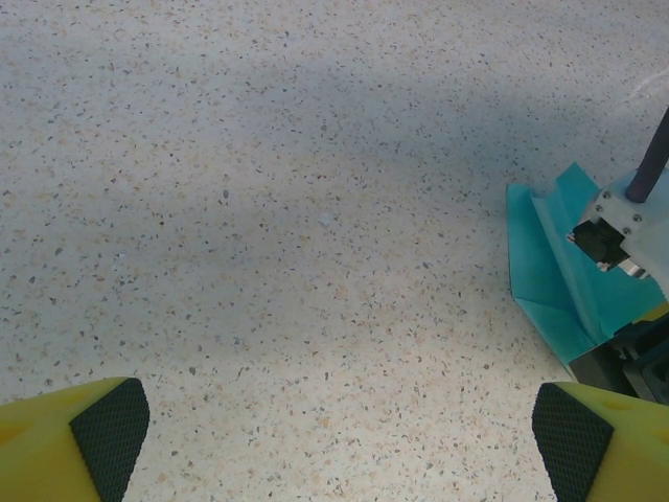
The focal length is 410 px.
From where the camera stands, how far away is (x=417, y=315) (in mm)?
257

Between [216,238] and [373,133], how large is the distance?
136mm

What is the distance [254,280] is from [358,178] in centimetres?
10.0

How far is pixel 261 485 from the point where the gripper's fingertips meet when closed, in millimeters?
147

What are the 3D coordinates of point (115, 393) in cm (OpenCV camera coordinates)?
(-4.4, 2.9, 8.1)

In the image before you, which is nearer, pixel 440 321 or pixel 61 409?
pixel 61 409

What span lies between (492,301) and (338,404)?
126mm

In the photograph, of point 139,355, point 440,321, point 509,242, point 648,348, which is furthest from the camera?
point 509,242

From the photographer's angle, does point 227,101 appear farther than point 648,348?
Yes

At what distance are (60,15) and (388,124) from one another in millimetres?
231

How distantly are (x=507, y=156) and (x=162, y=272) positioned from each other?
0.870ft

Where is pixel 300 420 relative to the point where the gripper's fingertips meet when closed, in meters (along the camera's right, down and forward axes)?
(-0.020, 0.058, 0.128)

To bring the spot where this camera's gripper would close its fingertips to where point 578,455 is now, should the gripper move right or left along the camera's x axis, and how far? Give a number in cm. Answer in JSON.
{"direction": "right", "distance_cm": 4.5}

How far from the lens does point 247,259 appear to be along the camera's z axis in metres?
0.242

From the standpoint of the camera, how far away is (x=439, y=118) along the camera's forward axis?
12.40 inches

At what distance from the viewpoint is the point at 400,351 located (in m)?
0.247

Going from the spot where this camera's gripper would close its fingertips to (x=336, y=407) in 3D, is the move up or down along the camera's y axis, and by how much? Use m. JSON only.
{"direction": "down", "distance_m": 0.054}

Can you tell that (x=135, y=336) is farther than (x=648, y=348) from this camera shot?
Yes

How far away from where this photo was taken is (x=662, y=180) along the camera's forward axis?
0.182 metres

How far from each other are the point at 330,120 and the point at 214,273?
136mm

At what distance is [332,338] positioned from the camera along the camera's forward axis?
23.9 cm

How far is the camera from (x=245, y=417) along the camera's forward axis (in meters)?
0.214

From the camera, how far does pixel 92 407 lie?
7.4 centimetres

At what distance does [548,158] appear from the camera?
1.082 ft

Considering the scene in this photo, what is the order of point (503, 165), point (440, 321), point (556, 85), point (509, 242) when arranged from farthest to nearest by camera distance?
point (556, 85) > point (503, 165) > point (509, 242) > point (440, 321)

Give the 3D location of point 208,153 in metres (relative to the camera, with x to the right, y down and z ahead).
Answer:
(-0.080, -0.062, 0.258)

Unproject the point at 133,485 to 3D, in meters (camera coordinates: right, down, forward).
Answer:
(-0.096, 0.113, 0.193)
